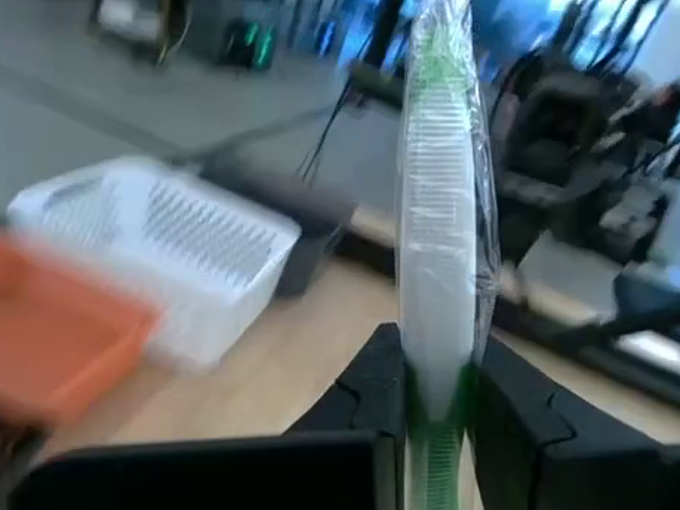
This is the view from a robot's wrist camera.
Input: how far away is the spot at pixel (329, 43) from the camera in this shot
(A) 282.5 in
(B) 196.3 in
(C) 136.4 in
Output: B
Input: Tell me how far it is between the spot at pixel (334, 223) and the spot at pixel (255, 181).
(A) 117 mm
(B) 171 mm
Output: A
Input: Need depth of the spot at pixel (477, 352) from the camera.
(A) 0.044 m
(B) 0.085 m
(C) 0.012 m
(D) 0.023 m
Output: B
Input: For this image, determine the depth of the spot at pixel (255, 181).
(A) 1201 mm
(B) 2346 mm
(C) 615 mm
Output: C
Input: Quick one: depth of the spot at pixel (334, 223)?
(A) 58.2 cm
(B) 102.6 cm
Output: A
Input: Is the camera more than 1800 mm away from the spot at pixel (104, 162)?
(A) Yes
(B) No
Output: A
